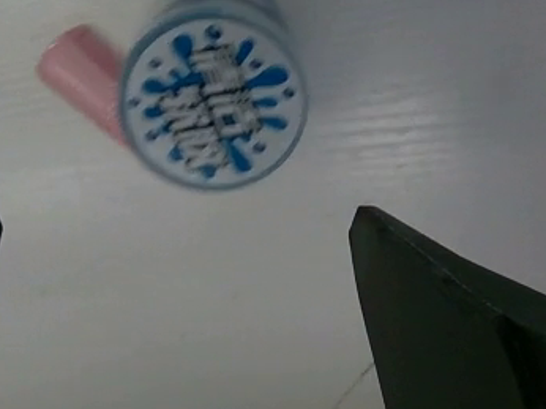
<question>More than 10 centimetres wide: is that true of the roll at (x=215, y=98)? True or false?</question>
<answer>False</answer>
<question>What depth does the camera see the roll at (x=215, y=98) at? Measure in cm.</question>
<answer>20 centimetres.</answer>
